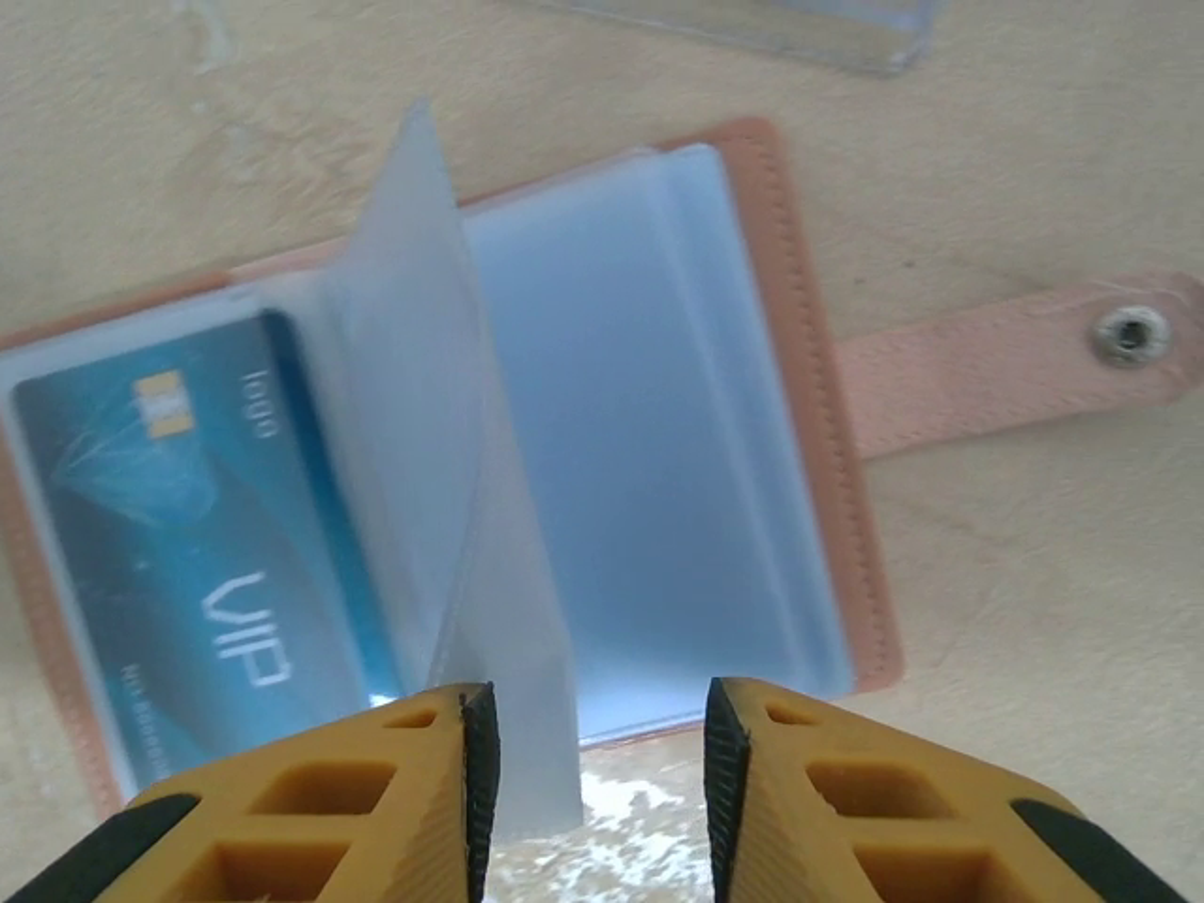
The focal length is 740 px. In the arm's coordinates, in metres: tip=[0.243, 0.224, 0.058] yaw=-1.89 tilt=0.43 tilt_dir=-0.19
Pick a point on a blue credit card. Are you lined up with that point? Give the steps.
Blue credit card: at (190, 527)
Going straight down, the gripper lands at: (617, 626)
Gap right in the picture: about -0.077 m
Gap up in the picture: about 0.018 m
Picture right, in the arm's axes = (cos(yaw), sin(yaw)) = (cos(-1.89), sin(-1.89)) = (-0.314, -0.949)
Picture up, in the arm's axes = (-sin(yaw), cos(yaw)) = (0.949, -0.314)
Move = gap right * picture right + gap up * picture up = -0.077 * (-0.314, -0.949) + 0.018 * (0.949, -0.314) = (0.041, 0.067) m
Goal = tip + move = (0.243, 0.224) + (0.041, 0.067) = (0.284, 0.291) m
Distance to move = sqrt(0.041^2 + 0.067^2) = 0.079 m
Lined up (within 0.02 m)? 0.079 >= 0.02, so no
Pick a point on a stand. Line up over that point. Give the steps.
Stand: at (753, 31)
Going straight down, the gripper lands at: (617, 626)
Gap right in the picture: about 0.024 m
Gap up in the picture: about 0.106 m
Picture right, in the arm's axes = (cos(yaw), sin(yaw)) = (cos(-1.89), sin(-1.89)) = (-0.314, -0.949)
Picture up, in the arm's axes = (-sin(yaw), cos(yaw)) = (0.949, -0.314)
Move = gap right * picture right + gap up * picture up = 0.024 * (-0.314, -0.949) + 0.106 * (0.949, -0.314) = (0.093, -0.056) m
Goal = tip + move = (0.243, 0.224) + (0.093, -0.056) = (0.336, 0.168) m
Distance to move = sqrt(0.093^2 + (-0.056)^2) = 0.109 m
Lined up before the move (within 0.02 m)? 0.109 >= 0.02, so no
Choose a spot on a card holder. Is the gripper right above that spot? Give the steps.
Card holder: at (791, 358)
Going straight down, the gripper lands at: (617, 626)
Gap right in the picture: about 0.031 m
Gap up in the picture: about 0.048 m
Picture right, in the arm's axes = (cos(yaw), sin(yaw)) = (cos(-1.89), sin(-1.89)) = (-0.314, -0.949)
Picture up, in the arm's axes = (-sin(yaw), cos(yaw)) = (0.949, -0.314)
Move = gap right * picture right + gap up * picture up = 0.031 * (-0.314, -0.949) + 0.048 * (0.949, -0.314) = (0.036, -0.044) m
Goal = tip + move = (0.243, 0.224) + (0.036, -0.044) = (0.279, 0.180) m
Distance to move = sqrt(0.036^2 + (-0.044)^2) = 0.057 m
Lined up (within 0.02 m)? 0.057 >= 0.02, so no
